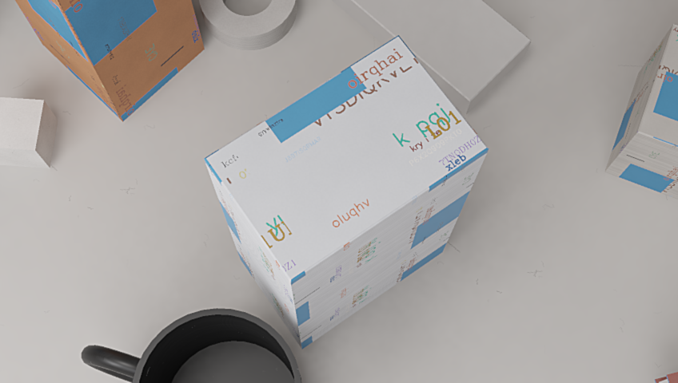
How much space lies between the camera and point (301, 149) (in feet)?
1.298

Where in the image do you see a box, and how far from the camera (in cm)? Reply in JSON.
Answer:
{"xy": [347, 188], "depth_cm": 39.1}

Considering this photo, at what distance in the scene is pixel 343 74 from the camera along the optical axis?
0.406 m

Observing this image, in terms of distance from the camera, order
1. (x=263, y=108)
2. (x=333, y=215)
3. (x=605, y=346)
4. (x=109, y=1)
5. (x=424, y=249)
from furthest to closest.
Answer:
(x=263, y=108) > (x=605, y=346) > (x=424, y=249) > (x=109, y=1) > (x=333, y=215)

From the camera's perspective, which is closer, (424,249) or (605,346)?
(424,249)

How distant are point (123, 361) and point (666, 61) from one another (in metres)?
0.326

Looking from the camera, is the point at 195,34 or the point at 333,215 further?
the point at 195,34

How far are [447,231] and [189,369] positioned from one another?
6.35 inches

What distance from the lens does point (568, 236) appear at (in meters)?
0.565

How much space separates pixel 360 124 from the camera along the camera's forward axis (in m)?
0.399

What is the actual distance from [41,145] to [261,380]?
184 millimetres

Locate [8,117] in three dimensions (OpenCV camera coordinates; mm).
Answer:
(-188, -42, 551)

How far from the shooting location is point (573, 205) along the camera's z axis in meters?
0.571

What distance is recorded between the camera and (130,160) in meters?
0.577

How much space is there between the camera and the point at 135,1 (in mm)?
496

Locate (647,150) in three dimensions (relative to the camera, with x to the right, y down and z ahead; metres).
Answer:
(0.168, -0.022, 0.530)

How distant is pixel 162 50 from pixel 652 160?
28.3cm

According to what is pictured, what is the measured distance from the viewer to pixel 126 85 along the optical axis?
55.4 cm
